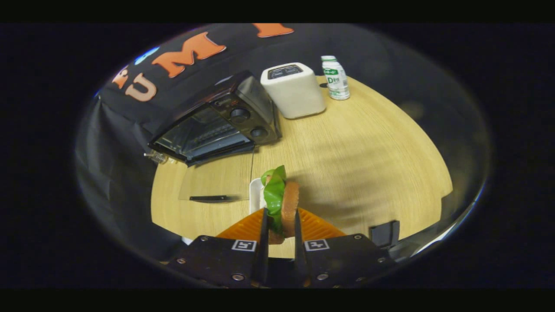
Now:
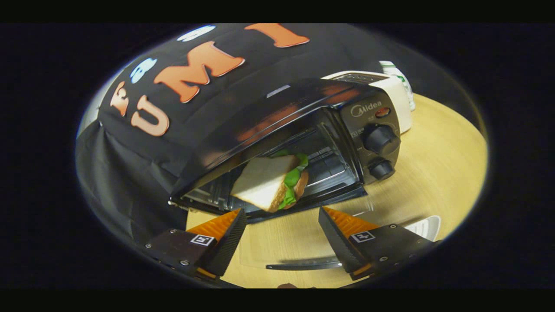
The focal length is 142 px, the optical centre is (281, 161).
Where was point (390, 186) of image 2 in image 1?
[274, 147]
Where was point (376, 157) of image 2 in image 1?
[245, 125]
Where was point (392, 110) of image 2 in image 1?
[241, 102]
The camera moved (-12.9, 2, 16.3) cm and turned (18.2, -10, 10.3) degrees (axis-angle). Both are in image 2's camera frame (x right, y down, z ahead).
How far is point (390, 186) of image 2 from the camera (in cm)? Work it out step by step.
In image 1: (274, 147)
Lens distortion: too large to triangulate
Depth ≈ 17.6 cm
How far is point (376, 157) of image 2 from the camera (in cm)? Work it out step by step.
In image 1: (245, 125)
Lens distortion: too large to triangulate
Depth ≈ 12.5 cm
